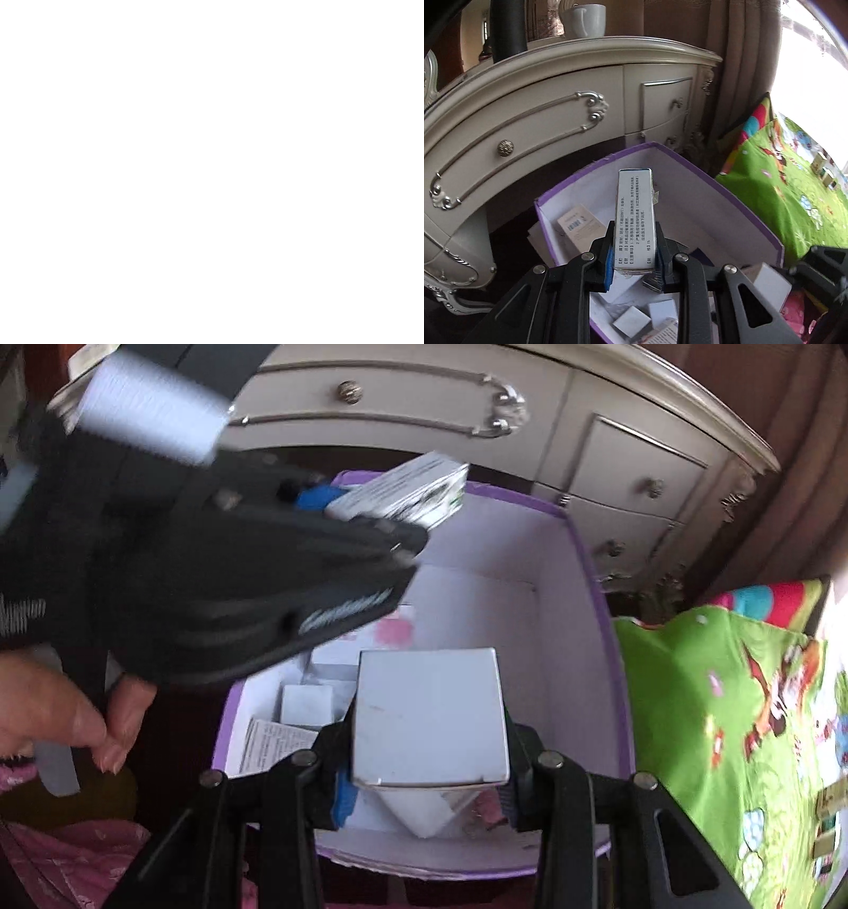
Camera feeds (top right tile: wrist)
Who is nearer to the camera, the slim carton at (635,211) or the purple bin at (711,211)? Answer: the slim carton
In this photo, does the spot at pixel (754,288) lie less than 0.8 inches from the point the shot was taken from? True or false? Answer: false
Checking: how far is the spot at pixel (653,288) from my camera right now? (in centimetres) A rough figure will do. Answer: approximately 21 centimetres
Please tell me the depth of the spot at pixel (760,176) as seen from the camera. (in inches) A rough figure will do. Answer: approximately 8 inches
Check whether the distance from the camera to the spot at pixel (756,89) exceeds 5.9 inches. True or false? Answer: true
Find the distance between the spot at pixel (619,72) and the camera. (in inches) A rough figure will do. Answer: approximately 9 inches
